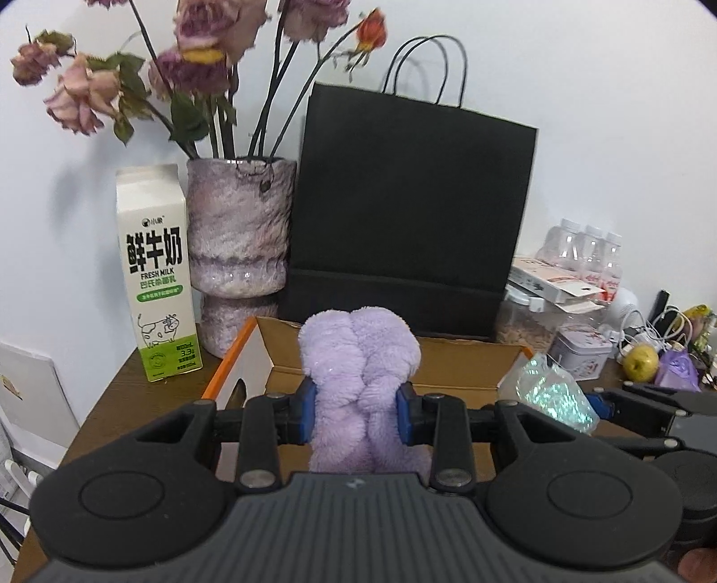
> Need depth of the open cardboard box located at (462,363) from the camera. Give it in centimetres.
37
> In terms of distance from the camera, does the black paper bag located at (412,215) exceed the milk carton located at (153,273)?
yep
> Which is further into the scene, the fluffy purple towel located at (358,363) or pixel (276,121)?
pixel (276,121)
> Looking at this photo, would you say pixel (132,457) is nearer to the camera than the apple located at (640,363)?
yep
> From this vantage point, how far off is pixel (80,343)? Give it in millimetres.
477
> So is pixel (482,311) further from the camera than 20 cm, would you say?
yep
